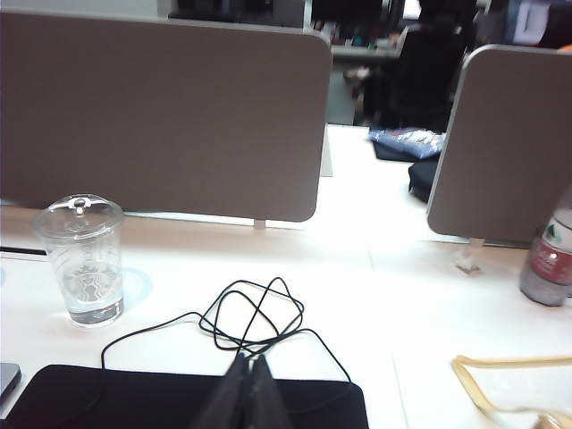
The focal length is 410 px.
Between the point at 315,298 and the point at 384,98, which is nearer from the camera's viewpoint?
the point at 315,298

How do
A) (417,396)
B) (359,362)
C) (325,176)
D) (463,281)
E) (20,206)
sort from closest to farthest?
1. (417,396)
2. (359,362)
3. (463,281)
4. (20,206)
5. (325,176)

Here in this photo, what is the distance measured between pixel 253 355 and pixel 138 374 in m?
0.130

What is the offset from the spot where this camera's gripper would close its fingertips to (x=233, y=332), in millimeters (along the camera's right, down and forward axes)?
(-65, 116, 429)

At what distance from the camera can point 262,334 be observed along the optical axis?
0.523m

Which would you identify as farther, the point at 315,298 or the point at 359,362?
the point at 315,298

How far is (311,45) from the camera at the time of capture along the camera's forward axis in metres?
0.563

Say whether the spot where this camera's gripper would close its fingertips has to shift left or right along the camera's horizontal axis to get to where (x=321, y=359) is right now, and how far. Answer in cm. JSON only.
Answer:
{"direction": "right", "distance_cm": 4.5}

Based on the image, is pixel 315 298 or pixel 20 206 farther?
pixel 20 206

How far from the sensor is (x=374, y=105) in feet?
10.714

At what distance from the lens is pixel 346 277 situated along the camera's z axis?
64.1cm

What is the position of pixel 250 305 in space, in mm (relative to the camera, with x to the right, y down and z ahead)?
(-57, 129, 571)

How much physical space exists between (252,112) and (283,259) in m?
0.242

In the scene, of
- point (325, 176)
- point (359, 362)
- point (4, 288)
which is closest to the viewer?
point (359, 362)

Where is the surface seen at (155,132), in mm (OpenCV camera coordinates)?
(-215, -128, 647)

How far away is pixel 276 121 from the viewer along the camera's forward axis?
24.60 inches

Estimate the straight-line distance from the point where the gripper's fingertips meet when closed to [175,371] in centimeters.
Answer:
41.5

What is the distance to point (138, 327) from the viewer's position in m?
0.520

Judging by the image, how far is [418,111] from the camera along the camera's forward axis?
117.00 inches

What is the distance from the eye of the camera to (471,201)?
0.690 metres

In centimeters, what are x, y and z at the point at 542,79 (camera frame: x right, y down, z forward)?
(35.5, -18.9, 57.6)

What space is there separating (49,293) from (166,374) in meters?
0.233

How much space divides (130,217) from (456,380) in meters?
0.597

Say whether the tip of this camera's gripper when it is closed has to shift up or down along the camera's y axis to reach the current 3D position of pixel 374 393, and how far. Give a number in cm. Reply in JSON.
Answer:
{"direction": "down", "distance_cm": 16.5}

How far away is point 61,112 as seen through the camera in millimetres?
637

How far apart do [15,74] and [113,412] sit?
0.510 m

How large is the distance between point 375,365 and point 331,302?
119 mm
